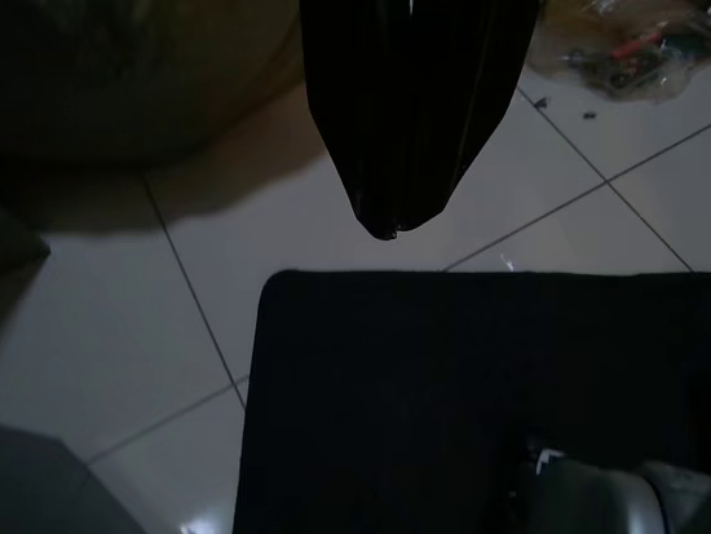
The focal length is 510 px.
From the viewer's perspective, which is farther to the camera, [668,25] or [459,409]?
[668,25]

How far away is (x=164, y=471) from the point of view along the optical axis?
590 millimetres

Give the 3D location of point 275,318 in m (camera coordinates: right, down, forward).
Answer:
(-0.104, 0.068, 0.670)

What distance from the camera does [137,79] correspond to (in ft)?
1.848

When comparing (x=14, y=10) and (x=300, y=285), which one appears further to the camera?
(x=300, y=285)

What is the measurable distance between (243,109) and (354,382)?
1.471ft

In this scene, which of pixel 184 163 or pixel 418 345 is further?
pixel 184 163

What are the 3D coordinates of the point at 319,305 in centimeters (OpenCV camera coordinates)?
(-4.7, 5.2, 67.4)

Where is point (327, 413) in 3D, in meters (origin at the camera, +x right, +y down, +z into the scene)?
(-0.033, 0.175, 0.608)

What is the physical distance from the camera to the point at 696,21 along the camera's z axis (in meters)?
0.758

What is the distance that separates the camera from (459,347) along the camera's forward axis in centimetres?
62.4

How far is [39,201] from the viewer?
82.1cm

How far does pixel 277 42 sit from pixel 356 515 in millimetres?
610

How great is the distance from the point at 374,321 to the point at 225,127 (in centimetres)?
38.6

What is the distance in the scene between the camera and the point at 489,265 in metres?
0.670

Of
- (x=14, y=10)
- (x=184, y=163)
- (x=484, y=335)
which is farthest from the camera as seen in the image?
(x=184, y=163)

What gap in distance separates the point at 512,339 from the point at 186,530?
43.7 cm

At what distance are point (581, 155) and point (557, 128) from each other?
0.057 meters

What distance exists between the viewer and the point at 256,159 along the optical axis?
810 millimetres

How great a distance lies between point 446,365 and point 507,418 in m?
0.091

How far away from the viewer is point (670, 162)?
719mm

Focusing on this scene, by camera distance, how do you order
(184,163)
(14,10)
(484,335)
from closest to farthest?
1. (14,10)
2. (484,335)
3. (184,163)

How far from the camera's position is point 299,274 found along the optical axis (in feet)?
2.278
